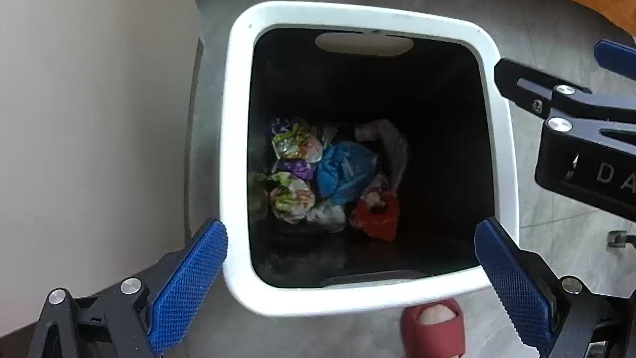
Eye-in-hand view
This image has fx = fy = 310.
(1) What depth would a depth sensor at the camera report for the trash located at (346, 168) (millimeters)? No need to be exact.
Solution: 398mm
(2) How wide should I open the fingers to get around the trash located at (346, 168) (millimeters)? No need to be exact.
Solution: 67mm
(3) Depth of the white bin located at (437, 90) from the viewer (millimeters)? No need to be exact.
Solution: 291mm
